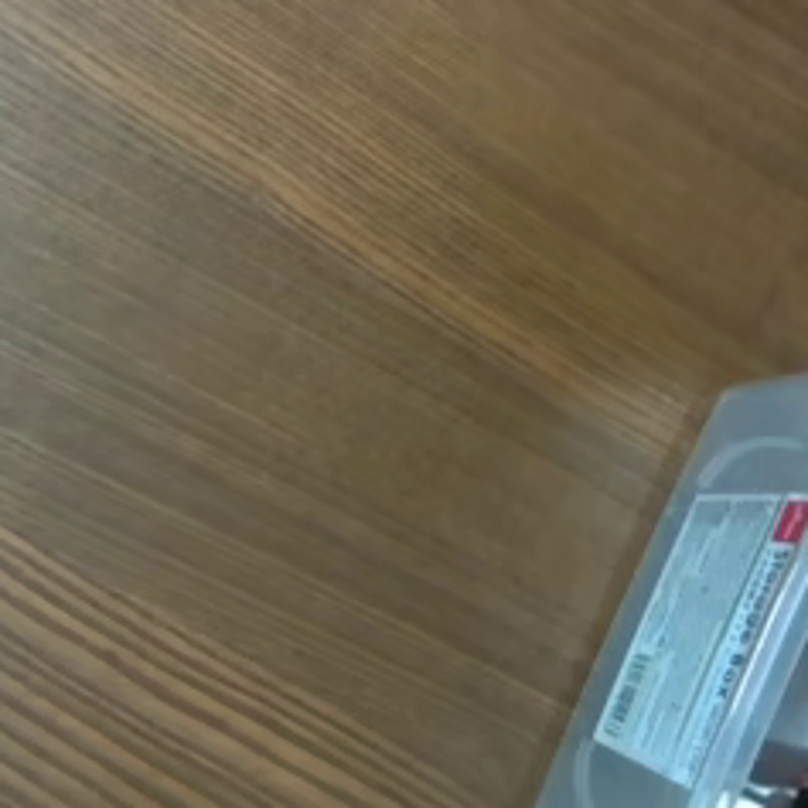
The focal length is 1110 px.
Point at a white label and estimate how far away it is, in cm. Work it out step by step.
Location: (744, 530)
Opposite edges: (639, 762), (757, 494)
Span in the image = √((757 - 639)² + (762 - 494)²) = 293 px
Real span ≈ 8.0 cm
Depth = focal length × real span / span in the image = 1110 × 8.0 / 293 = 30.3 cm
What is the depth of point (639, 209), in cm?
35.3
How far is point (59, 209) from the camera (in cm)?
32.3
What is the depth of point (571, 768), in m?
0.34
